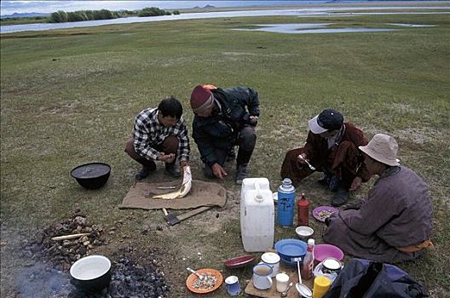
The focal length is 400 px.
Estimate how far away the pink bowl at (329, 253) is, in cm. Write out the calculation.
Opposite edges: (314, 255), (343, 252)
True size ~ 25.8 cm
Apparent size = sqrt((343 - 314)**2 + (255 - 252)**2) = 29 px
Distance = focal length * true size / apparent size = 400 * 25.8 / 29 = 355.9 cm
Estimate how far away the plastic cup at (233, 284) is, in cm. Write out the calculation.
Opposite edges: (232, 275), (232, 296)
True size ~ 16.9 cm
Apparent size = 296 - 275 = 21 px
Distance = focal length * true size / apparent size = 400 * 16.9 / 21 = 321.9 cm
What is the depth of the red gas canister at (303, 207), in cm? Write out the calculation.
Opposite edges: (303, 193), (303, 225)
True size ~ 32.7 cm
Apparent size = 225 - 193 = 32 px
Distance = focal length * true size / apparent size = 400 * 32.7 / 32 = 408.8 cm
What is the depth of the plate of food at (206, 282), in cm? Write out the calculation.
Opposite edges: (185, 283), (223, 278)
True size ~ 32.1 cm
Apparent size = sqrt((223 - 185)**2 + (283 - 278)**2) = 38 px
Distance = focal length * true size / apparent size = 400 * 32.1 / 38 = 337.9 cm
